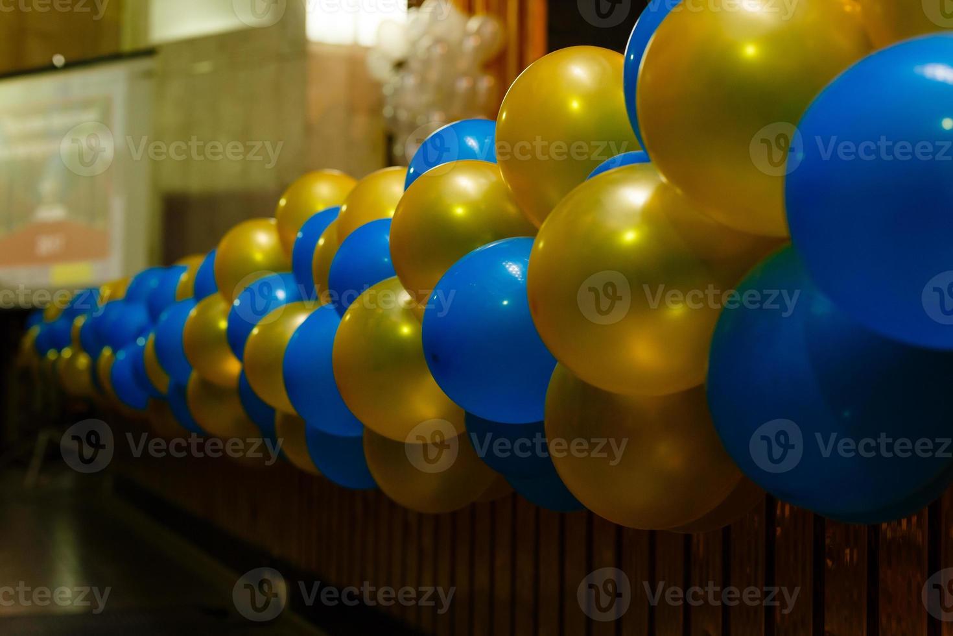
Input: Where along the depth axis is the blue balloon near (x=488, y=335), counting from the camera?
Output: 200 cm.
Input: Where along the depth axis is the yellow balloon near (x=634, y=282), counting from the camera?
Output: 167 cm.
Input: Where along the depth axis is point (x=455, y=463), counting from the camera?
Output: 240 cm.
Input: Where along the depth axis is point (x=661, y=402), counting from the camera?
Output: 178 cm.
